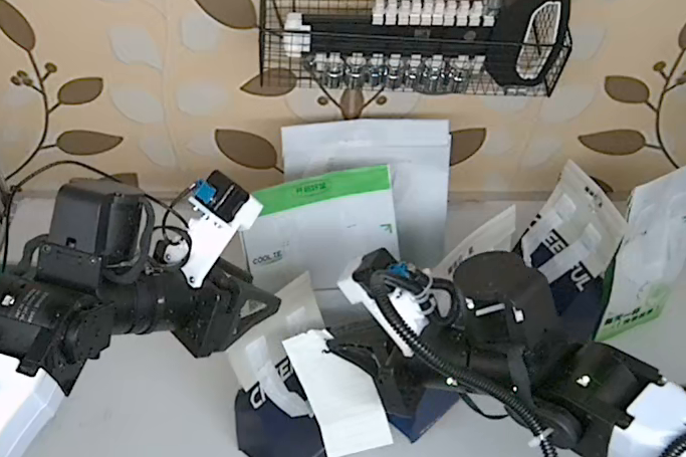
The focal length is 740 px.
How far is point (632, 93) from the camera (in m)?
1.105
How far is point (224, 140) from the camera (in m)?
1.190
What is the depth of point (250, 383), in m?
0.792
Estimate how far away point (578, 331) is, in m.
1.022
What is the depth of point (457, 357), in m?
0.620
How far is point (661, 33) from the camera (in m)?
1.029
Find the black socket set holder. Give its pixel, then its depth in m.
(515, 35), 0.850 m
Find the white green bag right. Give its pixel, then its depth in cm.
(652, 254), 93.5 cm
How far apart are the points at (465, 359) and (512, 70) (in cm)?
43.5
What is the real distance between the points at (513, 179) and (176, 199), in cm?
79.6
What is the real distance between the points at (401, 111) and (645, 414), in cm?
72.1
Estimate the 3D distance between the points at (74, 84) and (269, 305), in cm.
61.0
